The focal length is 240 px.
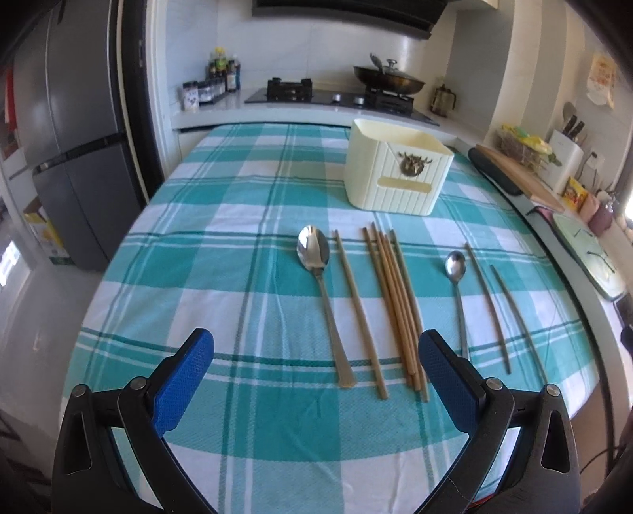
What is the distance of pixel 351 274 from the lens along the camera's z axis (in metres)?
0.295

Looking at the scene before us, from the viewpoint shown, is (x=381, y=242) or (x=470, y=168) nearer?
(x=381, y=242)

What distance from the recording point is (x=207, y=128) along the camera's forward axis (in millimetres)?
682

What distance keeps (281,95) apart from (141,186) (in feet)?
2.122

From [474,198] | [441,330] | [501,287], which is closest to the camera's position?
[441,330]

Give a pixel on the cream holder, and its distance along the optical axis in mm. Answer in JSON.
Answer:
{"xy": [396, 174], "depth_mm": 343}

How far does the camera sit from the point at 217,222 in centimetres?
34.3

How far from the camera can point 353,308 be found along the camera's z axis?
265 millimetres

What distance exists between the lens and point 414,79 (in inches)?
28.24

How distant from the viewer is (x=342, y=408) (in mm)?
189

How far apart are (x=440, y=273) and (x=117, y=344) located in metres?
0.421

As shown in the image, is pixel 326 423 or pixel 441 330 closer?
pixel 326 423

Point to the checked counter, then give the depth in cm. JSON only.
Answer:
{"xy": [198, 277], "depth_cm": 27.2}

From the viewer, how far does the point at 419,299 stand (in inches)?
10.97

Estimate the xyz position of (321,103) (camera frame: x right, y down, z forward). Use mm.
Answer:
(25, -553, 728)

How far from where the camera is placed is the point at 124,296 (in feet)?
0.776

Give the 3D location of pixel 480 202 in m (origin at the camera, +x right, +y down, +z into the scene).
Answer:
(0.405, -0.145, 0.483)

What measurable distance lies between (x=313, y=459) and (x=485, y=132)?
122.5cm

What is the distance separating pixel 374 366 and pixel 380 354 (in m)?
0.016
